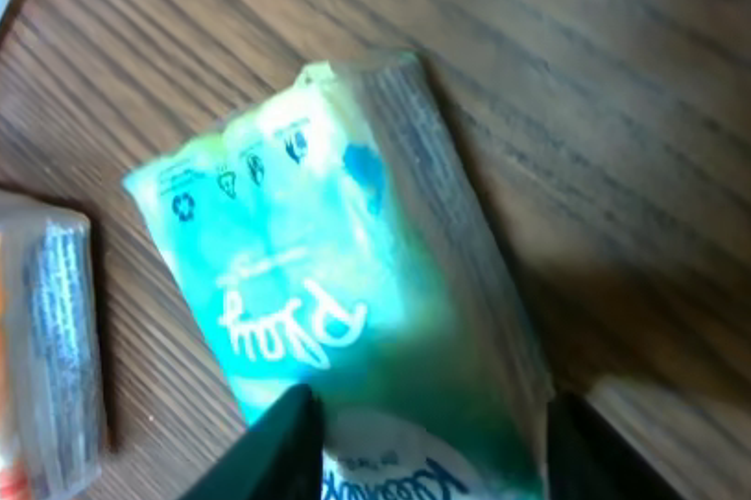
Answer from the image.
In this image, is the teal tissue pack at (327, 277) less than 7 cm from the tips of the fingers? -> Yes
